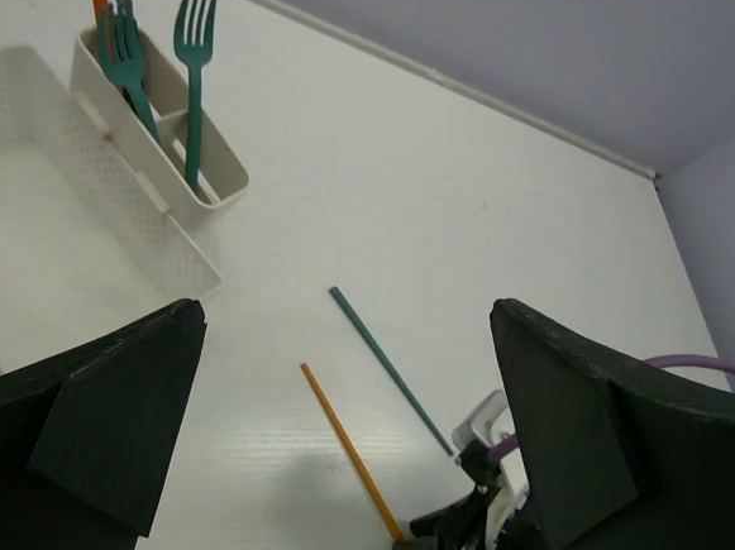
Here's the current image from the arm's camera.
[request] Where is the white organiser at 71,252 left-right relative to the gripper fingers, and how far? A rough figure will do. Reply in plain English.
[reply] Should be 21cm left.
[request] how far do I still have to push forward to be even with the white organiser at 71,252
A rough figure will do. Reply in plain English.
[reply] Approx. 15cm.
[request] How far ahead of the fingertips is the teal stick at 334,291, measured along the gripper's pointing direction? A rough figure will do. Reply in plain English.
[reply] Roughly 18cm ahead of the tips.
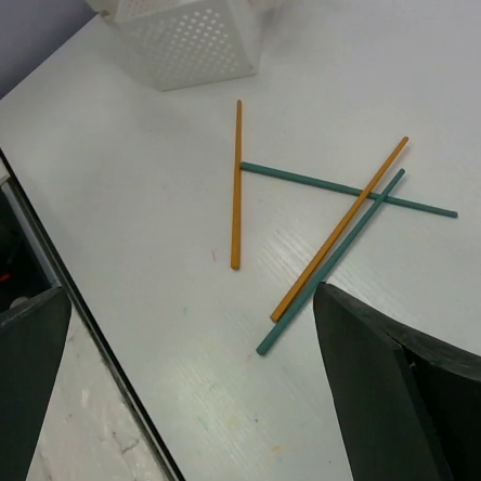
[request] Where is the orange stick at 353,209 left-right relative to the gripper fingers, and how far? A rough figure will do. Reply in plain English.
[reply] Should be 13cm right.
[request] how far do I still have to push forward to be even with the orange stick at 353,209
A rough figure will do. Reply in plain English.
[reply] Approx. 16cm.
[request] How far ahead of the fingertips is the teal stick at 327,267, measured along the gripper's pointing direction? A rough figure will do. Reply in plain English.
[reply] Roughly 12cm ahead of the tips.
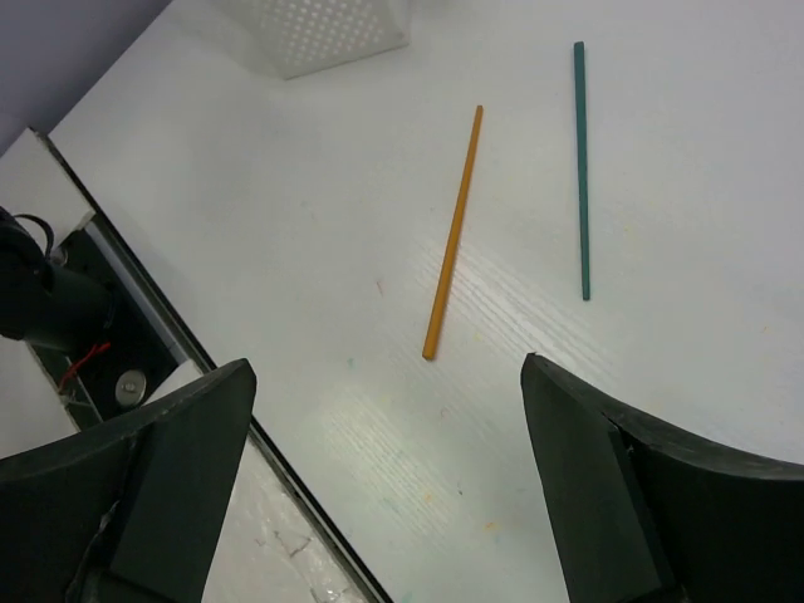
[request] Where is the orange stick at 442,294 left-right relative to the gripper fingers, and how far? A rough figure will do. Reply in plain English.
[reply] Should be 3cm right.
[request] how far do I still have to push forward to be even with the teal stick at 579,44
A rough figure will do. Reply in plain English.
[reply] Approx. 28cm.
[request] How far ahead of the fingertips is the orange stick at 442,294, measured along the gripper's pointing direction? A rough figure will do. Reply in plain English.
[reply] Roughly 13cm ahead of the tips.
